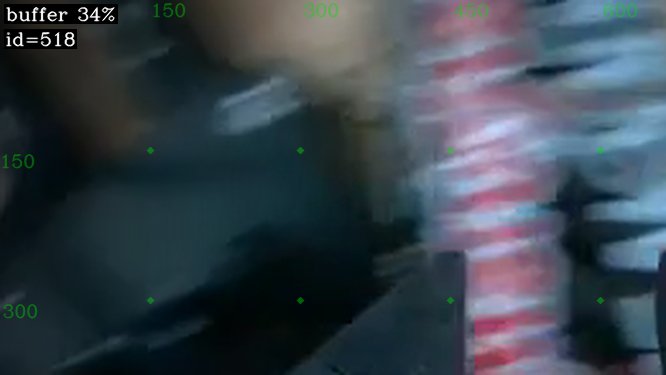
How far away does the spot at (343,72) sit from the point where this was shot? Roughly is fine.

7 in

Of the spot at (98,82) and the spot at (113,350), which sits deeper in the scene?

the spot at (98,82)

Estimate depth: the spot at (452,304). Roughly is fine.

4 in

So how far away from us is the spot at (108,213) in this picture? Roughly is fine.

9 in

